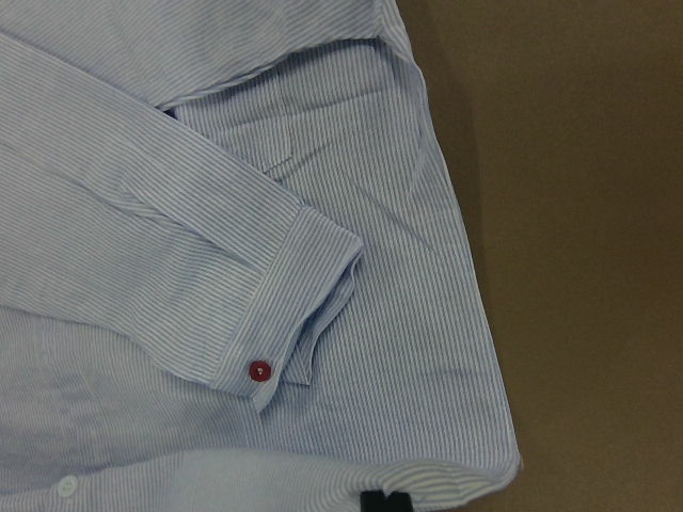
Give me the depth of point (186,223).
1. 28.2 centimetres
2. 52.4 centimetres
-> 1
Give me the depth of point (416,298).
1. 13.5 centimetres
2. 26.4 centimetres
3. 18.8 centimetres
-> 2
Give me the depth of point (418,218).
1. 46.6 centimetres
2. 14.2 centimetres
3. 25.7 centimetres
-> 3
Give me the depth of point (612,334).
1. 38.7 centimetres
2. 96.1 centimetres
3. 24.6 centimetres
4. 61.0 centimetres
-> 3
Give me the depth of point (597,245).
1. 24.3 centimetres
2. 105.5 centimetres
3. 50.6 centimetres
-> 1
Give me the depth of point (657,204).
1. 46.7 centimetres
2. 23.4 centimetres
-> 2
